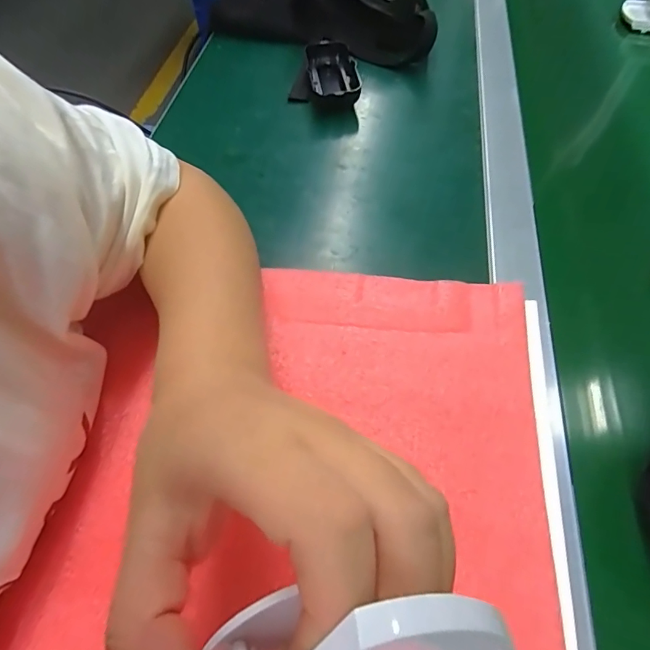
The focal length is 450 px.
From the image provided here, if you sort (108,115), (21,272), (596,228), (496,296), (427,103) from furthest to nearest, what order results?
1. (596,228)
2. (427,103)
3. (496,296)
4. (108,115)
5. (21,272)

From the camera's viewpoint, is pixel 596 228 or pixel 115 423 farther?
pixel 596 228

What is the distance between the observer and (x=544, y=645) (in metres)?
0.22

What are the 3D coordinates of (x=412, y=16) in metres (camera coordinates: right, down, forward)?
(0.103, -0.363, 0.522)

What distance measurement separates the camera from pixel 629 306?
94.5 centimetres

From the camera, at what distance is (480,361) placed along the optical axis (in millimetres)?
303

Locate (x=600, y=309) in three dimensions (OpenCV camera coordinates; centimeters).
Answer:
(59.2, -3.5, 98.9)

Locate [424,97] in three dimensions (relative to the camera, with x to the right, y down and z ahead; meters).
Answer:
(0.116, -0.265, 0.519)

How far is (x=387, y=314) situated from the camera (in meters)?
0.33

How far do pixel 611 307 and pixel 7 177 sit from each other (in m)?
1.08

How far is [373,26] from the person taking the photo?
54.7 centimetres

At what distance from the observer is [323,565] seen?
0.313 feet

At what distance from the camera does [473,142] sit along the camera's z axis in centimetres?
46.6

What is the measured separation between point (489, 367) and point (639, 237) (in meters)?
0.81

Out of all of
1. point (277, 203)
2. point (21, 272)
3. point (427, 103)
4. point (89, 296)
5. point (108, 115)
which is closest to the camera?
point (21, 272)

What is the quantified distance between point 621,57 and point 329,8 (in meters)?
0.40

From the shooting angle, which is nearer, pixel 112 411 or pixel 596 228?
pixel 112 411

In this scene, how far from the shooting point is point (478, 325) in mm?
320

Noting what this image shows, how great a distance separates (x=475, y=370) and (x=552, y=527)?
9.5 cm

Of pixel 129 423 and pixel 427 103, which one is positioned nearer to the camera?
pixel 129 423

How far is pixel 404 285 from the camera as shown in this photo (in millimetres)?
346

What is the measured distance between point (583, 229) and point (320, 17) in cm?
70.9

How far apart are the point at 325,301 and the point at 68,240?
0.585ft
